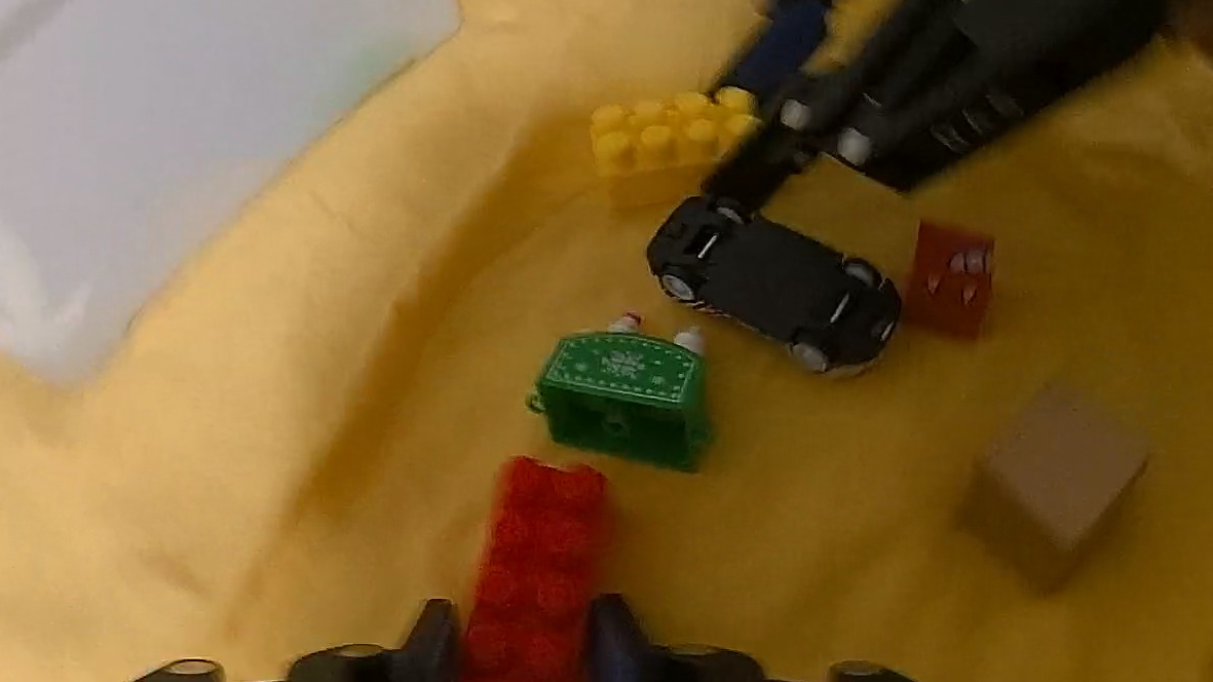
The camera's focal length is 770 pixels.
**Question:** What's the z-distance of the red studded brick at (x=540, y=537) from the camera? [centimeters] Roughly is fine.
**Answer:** Estimated at 15 cm.

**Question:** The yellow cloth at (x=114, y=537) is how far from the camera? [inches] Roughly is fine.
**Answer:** Maybe 8 in.

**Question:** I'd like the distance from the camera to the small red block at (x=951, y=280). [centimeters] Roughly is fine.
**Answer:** Somewhere near 15 cm.

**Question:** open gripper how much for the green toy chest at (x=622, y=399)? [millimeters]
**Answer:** Maybe 37 mm.

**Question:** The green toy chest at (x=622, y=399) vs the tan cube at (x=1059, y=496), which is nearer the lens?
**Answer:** the tan cube

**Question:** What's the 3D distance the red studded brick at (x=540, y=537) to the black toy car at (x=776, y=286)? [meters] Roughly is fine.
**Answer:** approx 0.08 m

